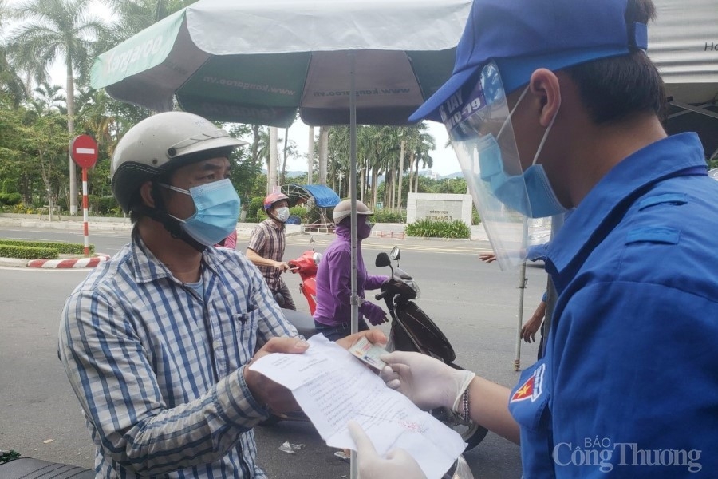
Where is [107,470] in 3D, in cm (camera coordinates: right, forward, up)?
(-65, 133, -59)

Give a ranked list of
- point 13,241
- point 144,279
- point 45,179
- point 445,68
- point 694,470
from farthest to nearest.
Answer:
point 45,179, point 13,241, point 445,68, point 144,279, point 694,470

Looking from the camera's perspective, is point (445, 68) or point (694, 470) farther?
point (445, 68)

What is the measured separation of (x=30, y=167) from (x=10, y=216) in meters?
2.61

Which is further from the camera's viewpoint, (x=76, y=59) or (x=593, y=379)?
(x=76, y=59)

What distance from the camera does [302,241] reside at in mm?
19172

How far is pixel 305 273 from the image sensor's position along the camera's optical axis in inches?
192

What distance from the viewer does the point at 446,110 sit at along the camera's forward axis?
1.17 m

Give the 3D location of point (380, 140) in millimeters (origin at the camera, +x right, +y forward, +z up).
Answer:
(1920, 47031, 9021)

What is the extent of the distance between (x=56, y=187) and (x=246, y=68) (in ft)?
102

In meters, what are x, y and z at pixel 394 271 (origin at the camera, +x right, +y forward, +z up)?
(0.25, 3.67, -0.23)

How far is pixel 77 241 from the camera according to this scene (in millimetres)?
16562

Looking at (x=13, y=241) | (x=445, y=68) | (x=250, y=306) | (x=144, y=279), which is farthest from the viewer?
(x=13, y=241)

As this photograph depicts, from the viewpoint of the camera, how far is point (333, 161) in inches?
2031

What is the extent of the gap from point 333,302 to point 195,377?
2.31 meters

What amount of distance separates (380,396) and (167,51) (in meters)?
1.71

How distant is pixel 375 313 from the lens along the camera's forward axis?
386 centimetres

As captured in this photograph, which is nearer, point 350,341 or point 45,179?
point 350,341

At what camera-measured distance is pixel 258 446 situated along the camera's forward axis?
3.38 metres

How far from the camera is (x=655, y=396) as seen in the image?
585 mm

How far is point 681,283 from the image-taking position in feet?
1.94

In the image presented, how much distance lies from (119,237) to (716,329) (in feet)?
66.3

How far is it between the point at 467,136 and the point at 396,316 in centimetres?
252
